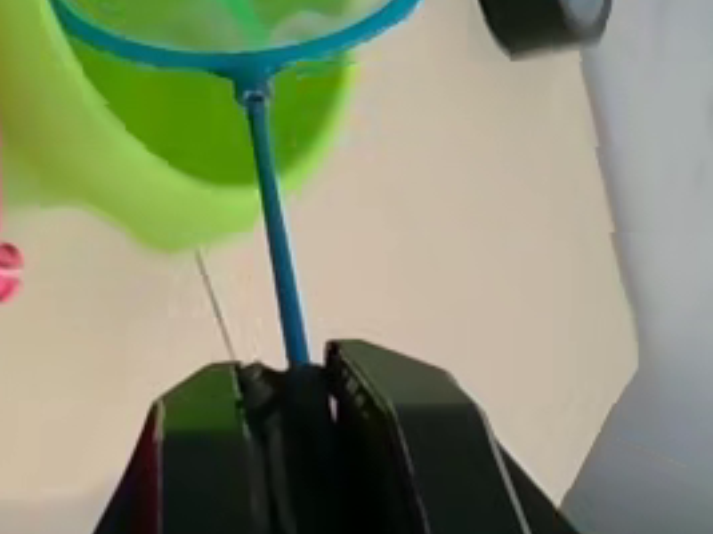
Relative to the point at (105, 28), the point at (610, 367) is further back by 19.5 inches.
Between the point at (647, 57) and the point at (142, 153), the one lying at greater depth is the point at (647, 57).
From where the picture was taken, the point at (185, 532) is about 2.5 inches away.
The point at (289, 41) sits 6.7 inches from the camera.
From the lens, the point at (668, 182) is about 28.1 inches away.
